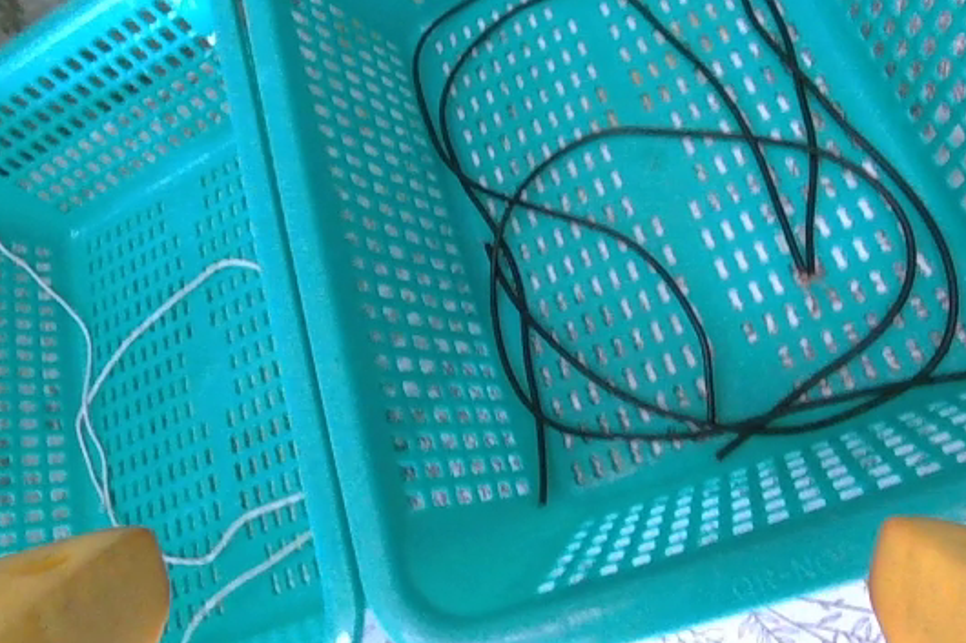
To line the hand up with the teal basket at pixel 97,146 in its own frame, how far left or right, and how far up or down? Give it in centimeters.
left: 24.8 / down: 3.2
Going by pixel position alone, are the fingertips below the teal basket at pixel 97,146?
yes
